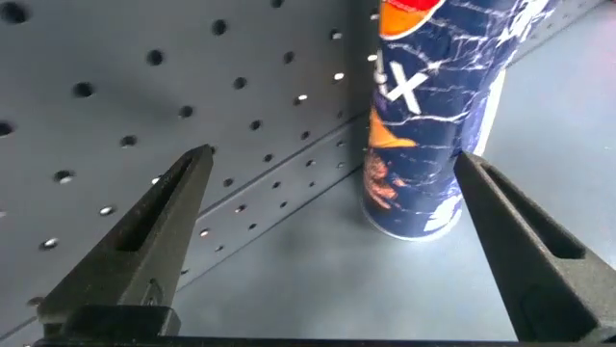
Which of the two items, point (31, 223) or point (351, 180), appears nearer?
point (31, 223)

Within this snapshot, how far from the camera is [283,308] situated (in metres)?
0.184

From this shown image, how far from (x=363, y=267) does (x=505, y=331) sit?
3.30 inches

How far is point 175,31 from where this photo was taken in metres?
0.105

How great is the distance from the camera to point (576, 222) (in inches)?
8.12

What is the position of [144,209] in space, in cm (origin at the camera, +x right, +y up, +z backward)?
(-4.7, -0.9, -9.1)

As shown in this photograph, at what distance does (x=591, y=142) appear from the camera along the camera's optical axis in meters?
0.245

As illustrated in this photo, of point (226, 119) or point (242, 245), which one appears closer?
point (226, 119)

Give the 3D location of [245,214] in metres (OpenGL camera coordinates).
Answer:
(-0.038, -0.023, -0.194)

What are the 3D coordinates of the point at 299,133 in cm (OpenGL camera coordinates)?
(-0.5, 2.5, -17.7)

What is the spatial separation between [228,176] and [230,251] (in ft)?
0.217

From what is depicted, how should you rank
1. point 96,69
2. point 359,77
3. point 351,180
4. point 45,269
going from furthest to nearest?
1. point 351,180
2. point 359,77
3. point 45,269
4. point 96,69

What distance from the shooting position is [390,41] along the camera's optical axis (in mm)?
122

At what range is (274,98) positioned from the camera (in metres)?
0.151

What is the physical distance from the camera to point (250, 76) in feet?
0.442

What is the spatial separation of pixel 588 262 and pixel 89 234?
0.569 ft

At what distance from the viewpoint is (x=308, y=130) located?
0.594ft

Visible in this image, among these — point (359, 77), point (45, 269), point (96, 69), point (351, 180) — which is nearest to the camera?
point (96, 69)

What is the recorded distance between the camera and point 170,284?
9.1 cm

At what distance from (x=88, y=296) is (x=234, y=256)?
14.5 cm

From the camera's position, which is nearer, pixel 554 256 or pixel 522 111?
pixel 554 256

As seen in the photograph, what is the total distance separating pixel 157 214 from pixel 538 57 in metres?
0.361

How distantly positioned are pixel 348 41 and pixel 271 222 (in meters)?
0.124
